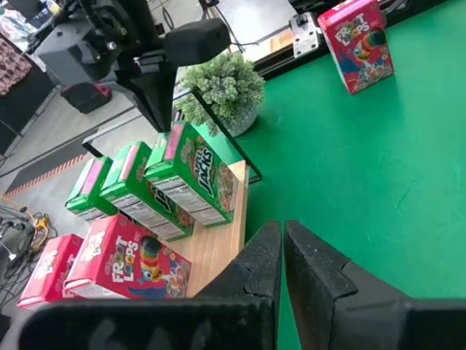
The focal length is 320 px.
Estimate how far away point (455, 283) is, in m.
0.278
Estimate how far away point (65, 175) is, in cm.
303.3
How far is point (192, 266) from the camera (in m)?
0.384
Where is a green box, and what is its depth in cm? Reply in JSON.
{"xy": [128, 191], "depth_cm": 34.8}
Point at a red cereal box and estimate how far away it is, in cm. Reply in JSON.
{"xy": [44, 291], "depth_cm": 29.5}
